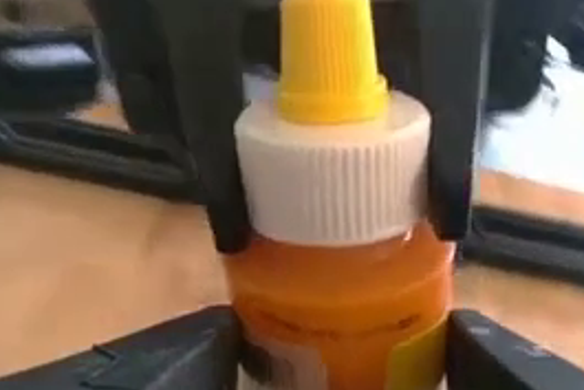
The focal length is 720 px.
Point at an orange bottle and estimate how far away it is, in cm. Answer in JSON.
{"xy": [340, 276], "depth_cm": 9.3}
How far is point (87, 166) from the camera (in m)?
0.62
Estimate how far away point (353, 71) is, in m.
0.09
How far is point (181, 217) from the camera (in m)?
0.60
